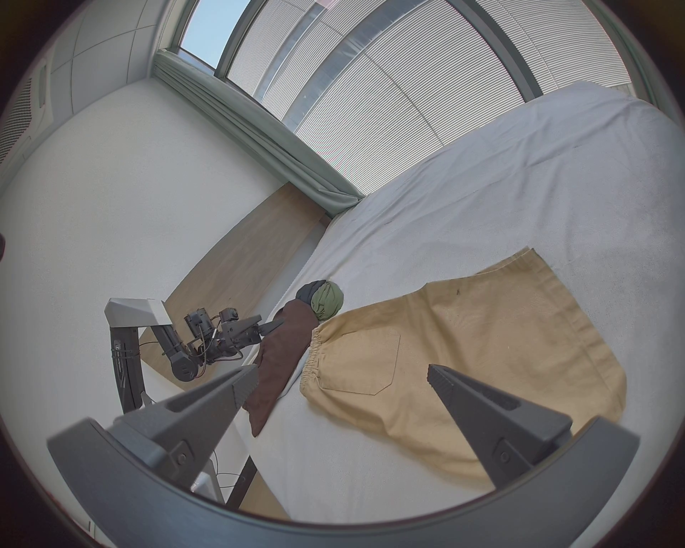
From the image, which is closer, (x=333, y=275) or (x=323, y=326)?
(x=323, y=326)

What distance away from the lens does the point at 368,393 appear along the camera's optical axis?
239 millimetres

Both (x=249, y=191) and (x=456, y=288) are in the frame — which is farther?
(x=249, y=191)

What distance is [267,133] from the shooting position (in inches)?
41.03

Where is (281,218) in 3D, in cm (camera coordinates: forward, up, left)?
(121.9, 39.0, 41.6)

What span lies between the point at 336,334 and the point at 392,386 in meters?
0.18

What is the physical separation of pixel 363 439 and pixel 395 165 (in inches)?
53.26

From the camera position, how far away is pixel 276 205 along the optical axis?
122.8 cm

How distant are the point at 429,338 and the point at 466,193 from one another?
0.41 meters

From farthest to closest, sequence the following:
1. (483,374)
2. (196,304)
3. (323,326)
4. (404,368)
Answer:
1. (196,304)
2. (323,326)
3. (404,368)
4. (483,374)

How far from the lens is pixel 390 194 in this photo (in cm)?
88.1

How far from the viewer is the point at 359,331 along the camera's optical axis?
36.2 cm

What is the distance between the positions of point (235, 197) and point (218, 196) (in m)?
0.12

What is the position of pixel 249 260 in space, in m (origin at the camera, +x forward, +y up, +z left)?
(1.009, 0.081, 0.536)

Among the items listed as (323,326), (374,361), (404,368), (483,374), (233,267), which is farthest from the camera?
(233,267)

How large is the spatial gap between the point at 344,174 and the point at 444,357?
1338mm

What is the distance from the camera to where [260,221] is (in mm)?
1119

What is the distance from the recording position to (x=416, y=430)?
16.0 cm

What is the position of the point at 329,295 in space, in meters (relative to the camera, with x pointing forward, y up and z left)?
(0.552, -0.062, 0.035)

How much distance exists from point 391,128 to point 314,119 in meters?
0.53

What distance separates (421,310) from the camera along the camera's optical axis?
0.28 m

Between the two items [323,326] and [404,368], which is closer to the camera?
[404,368]

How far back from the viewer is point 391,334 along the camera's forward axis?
0.31 m
